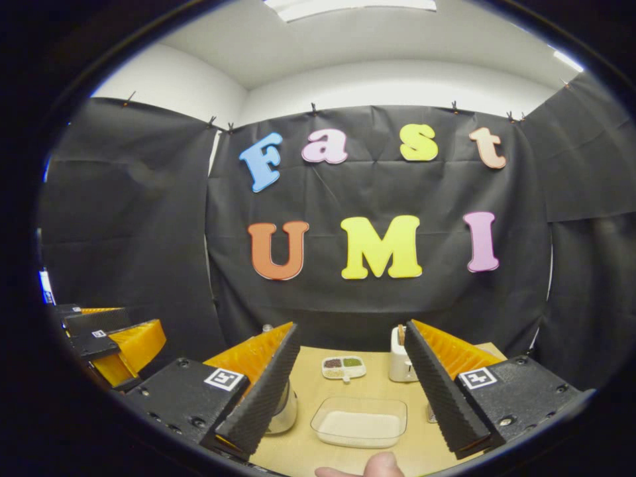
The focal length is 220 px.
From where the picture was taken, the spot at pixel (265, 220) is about 104.8 cm away.
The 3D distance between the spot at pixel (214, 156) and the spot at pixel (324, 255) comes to 94.6 cm.
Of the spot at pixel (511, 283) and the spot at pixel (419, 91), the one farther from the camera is the spot at pixel (419, 91).
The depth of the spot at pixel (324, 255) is 96.5 cm.
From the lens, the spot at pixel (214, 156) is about 109.6 cm away.
